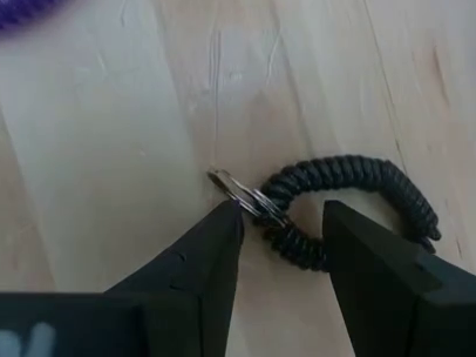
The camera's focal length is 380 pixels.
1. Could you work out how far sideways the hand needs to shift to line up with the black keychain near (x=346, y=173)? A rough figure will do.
right by 2 centimetres
